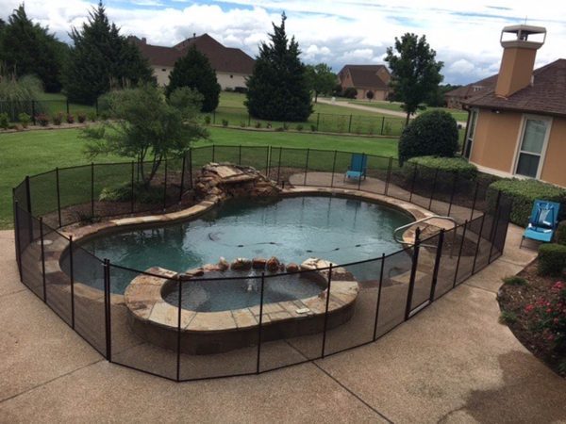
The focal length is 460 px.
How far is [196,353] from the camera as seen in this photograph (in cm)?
666

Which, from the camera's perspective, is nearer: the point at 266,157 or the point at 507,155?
the point at 507,155

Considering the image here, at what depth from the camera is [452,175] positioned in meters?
17.0

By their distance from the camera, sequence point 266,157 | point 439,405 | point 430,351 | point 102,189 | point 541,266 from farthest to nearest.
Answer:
1. point 266,157
2. point 102,189
3. point 541,266
4. point 430,351
5. point 439,405

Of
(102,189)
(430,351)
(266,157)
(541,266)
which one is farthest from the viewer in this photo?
(266,157)

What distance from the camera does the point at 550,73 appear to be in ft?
59.3

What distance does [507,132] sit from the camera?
17.3 meters

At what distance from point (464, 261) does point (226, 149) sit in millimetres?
16111

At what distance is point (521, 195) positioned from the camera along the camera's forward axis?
45.2 ft

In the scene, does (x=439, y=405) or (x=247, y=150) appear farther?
(x=247, y=150)

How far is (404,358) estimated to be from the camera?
7035mm

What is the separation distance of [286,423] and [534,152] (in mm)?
15010

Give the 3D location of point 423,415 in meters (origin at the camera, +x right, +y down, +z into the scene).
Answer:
(1.76, 2.56, 5.83)

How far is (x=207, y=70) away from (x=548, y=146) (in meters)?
28.6

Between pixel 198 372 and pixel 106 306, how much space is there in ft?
5.02

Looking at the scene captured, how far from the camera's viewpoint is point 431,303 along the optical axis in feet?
29.1

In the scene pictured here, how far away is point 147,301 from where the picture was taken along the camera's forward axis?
23.6 ft

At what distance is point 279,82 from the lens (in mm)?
39844

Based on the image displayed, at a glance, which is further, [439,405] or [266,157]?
[266,157]

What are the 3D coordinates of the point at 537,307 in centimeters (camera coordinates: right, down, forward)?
(427, 161, 778)

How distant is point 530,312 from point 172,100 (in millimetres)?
10777

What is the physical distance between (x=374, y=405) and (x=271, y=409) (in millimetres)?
1344

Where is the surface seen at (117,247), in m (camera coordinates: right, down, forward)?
(-4.03, 0.86, 11.26)
